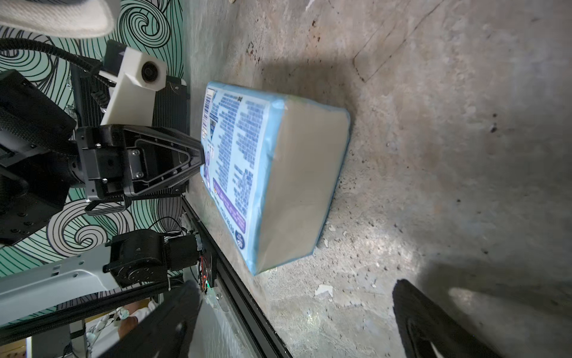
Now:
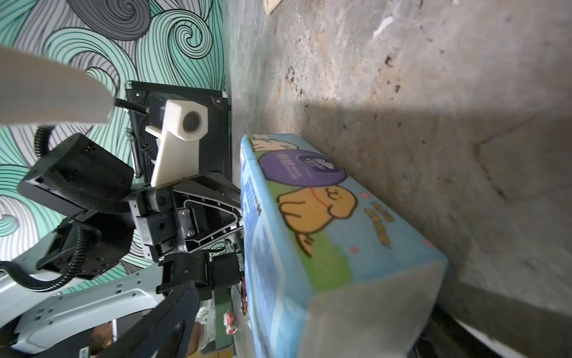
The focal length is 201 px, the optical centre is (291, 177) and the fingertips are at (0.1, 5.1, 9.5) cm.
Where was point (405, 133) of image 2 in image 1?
[323, 65]
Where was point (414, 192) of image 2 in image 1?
[328, 99]
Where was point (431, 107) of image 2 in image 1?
[334, 45]
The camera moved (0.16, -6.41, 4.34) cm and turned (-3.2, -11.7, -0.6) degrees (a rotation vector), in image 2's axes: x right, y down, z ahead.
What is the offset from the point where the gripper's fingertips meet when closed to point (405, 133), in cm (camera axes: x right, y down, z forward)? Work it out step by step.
Same point in image 1: (323, 65)
Lens distortion: small, but non-square pixels can throw off triangulation
Depth ≈ 8.9 cm
Right of the camera ≈ 5.0 cm
Down from the camera ≈ -1.8 cm
Offset = (right, down, depth) − fingertips = (5.0, -1.8, 8.9) − (0.1, 5.1, 9.5) = (4.9, -6.9, -0.6) cm
Between the fingers? no
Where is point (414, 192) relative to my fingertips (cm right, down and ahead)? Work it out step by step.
Same point in image 1: (328, 99)
Lens distortion: small, but non-square pixels can throw off triangulation
Depth ≈ 8.6 cm
Right of the camera = (x − centre x) × depth / focal length = (414 − 291) × 8.6 / 201 = 5.3 cm
Down from the camera = (y − centre y) × depth / focal length = (192 − 177) × 8.6 / 201 = 0.6 cm
Offset = (right, down, depth) − fingertips = (5.3, 0.6, 8.6) − (0.1, 5.1, 9.5) = (5.2, -4.5, -0.9) cm
Between the fingers? no
